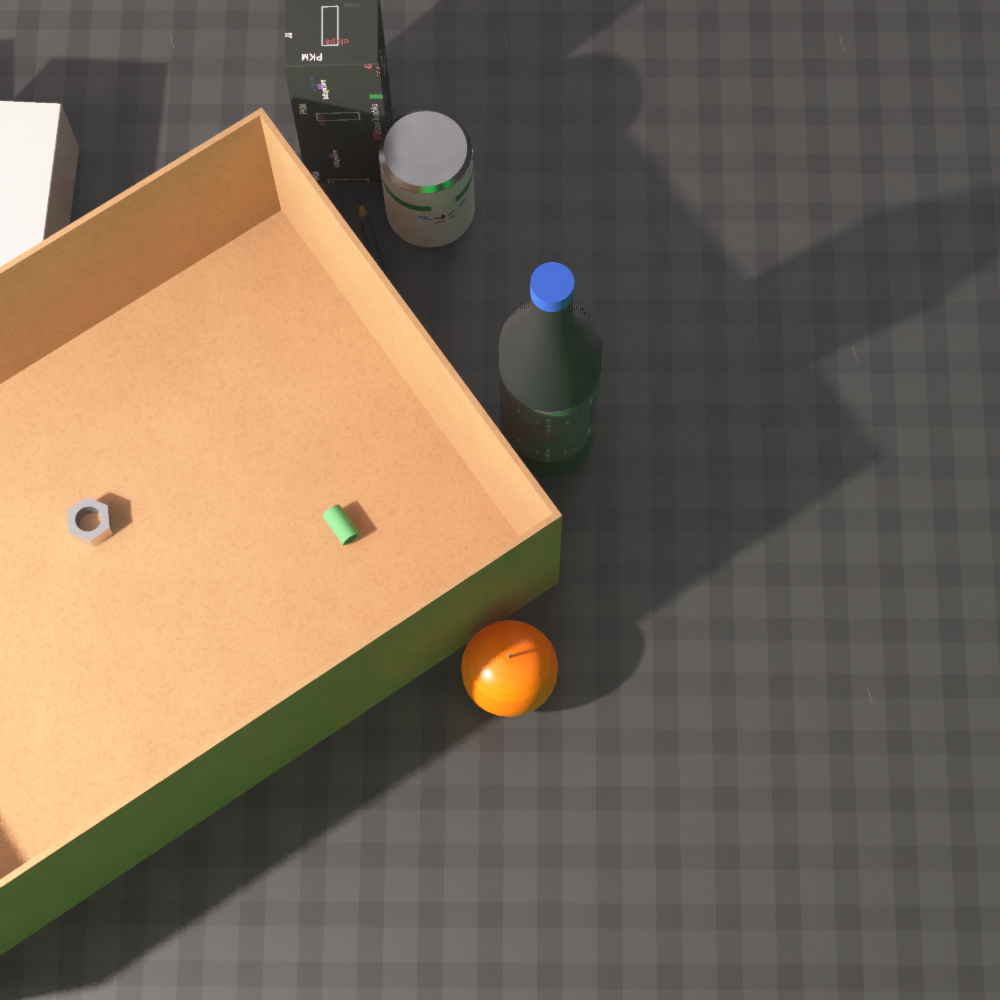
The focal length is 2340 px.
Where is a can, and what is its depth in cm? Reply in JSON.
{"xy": [427, 177], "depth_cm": 184.0}
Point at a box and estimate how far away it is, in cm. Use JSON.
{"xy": [338, 86], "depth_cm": 180.3}
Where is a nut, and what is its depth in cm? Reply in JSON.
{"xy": [80, 513], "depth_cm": 185.7}
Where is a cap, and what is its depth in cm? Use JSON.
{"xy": [341, 524], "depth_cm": 184.6}
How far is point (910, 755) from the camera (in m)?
1.802
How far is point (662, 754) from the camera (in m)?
1.804
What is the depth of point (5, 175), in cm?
187.7
